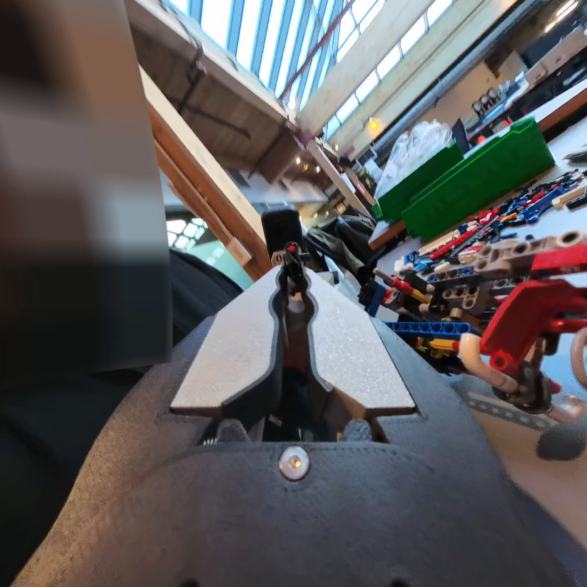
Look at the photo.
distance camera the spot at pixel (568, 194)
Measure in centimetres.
33.4 cm.
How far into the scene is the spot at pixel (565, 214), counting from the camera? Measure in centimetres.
31.3 cm.
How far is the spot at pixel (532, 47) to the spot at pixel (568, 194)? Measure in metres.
6.879 m.
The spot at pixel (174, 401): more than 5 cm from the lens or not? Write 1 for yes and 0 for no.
1
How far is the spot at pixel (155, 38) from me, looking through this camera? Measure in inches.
86.7 in.
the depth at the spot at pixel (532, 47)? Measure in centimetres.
429.2 cm.
